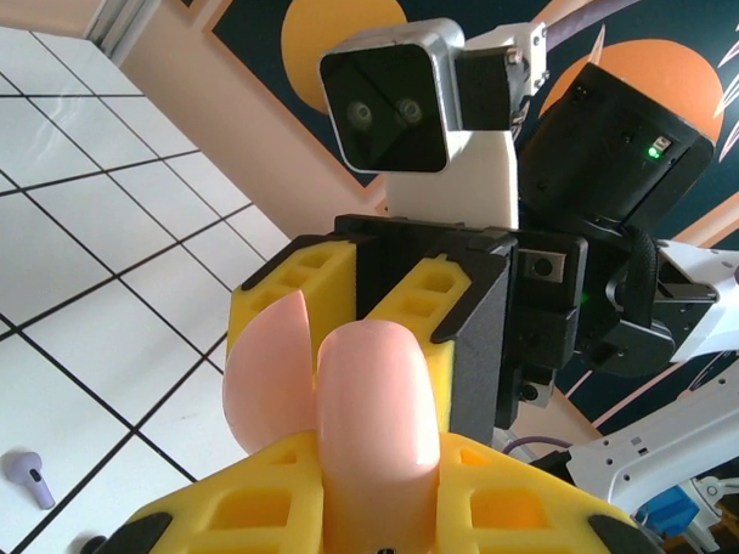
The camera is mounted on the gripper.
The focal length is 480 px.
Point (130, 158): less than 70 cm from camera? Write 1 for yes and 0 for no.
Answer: 1
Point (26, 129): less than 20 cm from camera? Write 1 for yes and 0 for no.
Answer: 0
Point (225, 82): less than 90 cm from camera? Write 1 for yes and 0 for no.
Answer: 1
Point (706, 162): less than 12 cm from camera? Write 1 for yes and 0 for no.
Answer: 0
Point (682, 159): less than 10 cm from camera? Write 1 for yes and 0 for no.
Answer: 0
